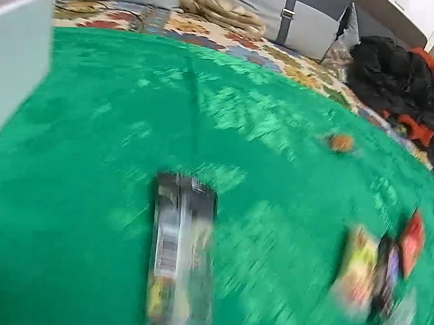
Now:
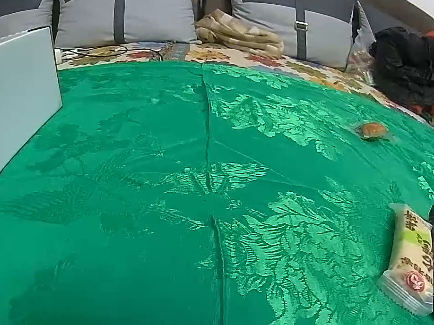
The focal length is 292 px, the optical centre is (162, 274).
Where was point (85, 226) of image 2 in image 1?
[82, 218]
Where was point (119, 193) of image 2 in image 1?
[112, 186]
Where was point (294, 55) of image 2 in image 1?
[273, 39]
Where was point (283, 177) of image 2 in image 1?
[257, 186]
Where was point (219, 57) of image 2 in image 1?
[199, 31]
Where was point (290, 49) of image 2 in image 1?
[270, 33]
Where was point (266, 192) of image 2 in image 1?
[242, 199]
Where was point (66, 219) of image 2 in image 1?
[62, 209]
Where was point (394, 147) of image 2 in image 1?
[358, 162]
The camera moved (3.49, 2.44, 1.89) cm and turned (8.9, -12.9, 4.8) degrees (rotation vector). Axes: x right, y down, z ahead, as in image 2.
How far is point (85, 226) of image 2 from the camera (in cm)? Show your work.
Match in image 1: (82, 218)
Lens distortion: small
Corrected for the turn = (82, 218) rotated by (-8.9, 12.9, -4.8) degrees = (148, 269)
Disparity in x = 148 - 85 = 63 px
Pixels from centre = 148 - 162 = -14 px
Depth = (focal length × move right - pixels from centre × move ahead) / disparity = (292 × 3.49 - (-14) × 1.89) / 63 = (1019.08 - (-26.46)) / 63 = 1045.54 / 63 = 16.6 cm
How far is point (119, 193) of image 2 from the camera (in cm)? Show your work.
Match in image 1: (112, 186)
Lens distortion: small
Corrected for the turn = (112, 186) rotated by (-8.9, 12.9, -4.8) degrees = (174, 236)
Disparity in x = 174 - 119 = 55 px
Pixels from centre = 174 - 162 = 12 px
Depth = (focal length × move right - pixels from centre × move ahead) / disparity = (292 × 3.49 - 12 × 1.89) / 55 = (1019.08 - 22.68) / 55 = 996.4 / 55 = 18.1 cm
